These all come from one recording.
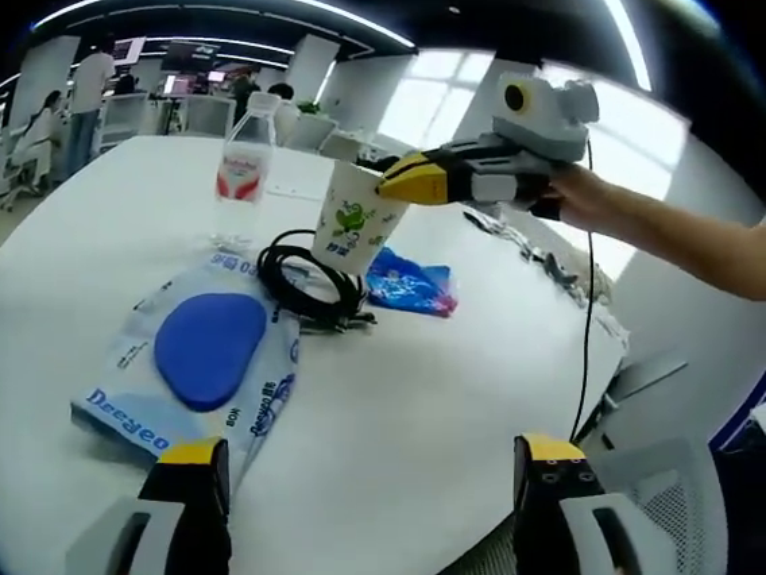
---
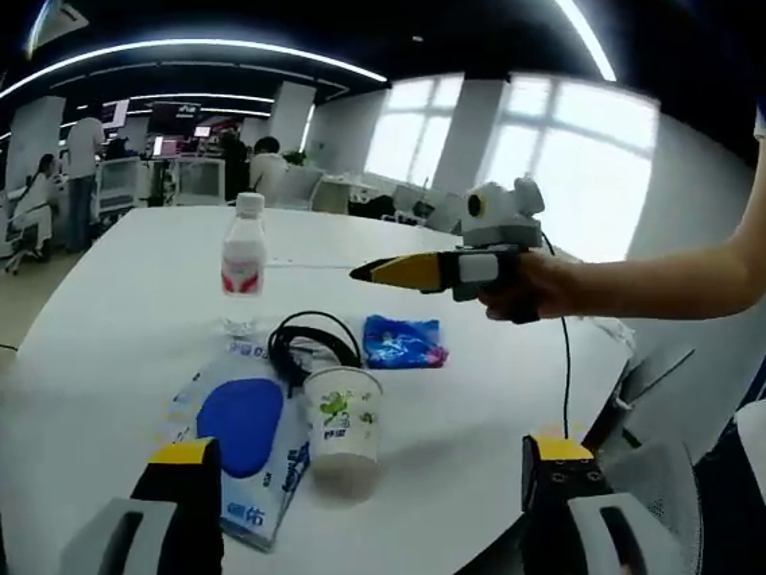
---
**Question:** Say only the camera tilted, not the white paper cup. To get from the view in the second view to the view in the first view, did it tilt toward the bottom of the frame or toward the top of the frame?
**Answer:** toward the bottom of the frame

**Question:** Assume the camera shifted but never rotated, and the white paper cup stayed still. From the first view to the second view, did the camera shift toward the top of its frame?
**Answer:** yes

